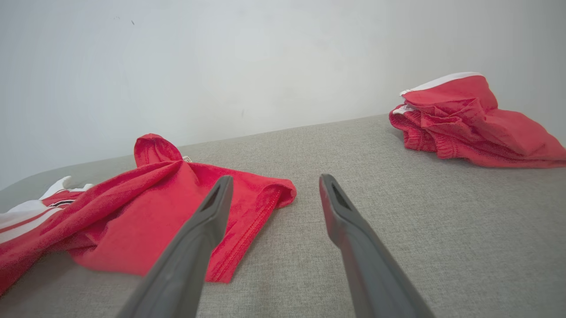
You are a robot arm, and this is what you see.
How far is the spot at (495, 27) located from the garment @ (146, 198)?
~699 mm.

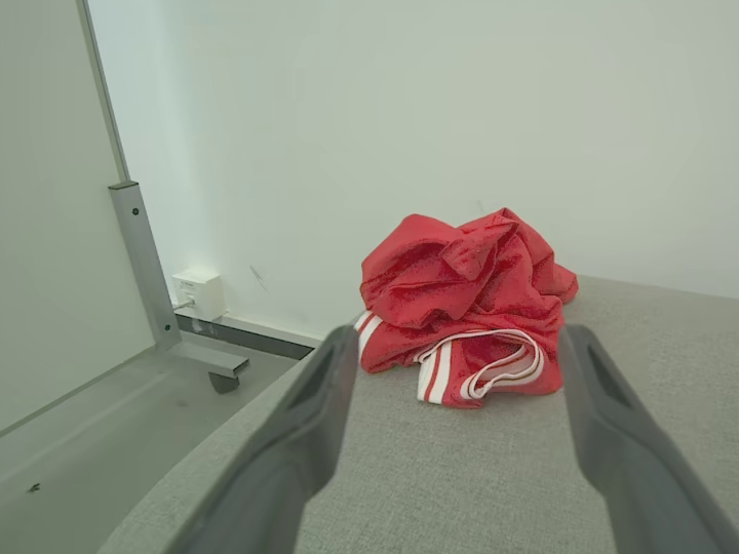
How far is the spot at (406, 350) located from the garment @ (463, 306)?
~57 mm.

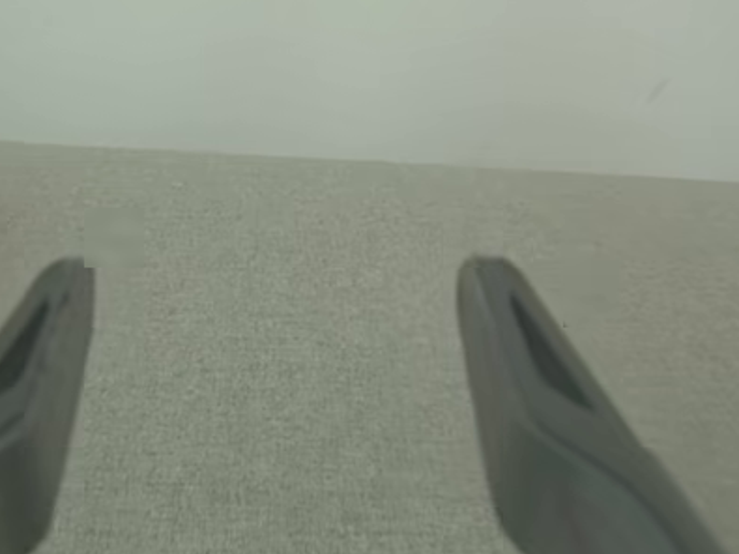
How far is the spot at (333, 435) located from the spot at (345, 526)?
~34 mm.

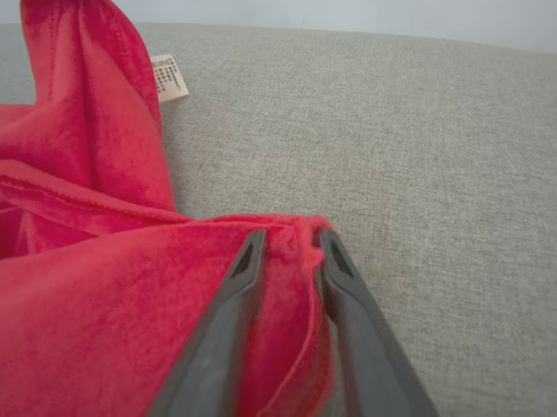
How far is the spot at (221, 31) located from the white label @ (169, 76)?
~86 mm.

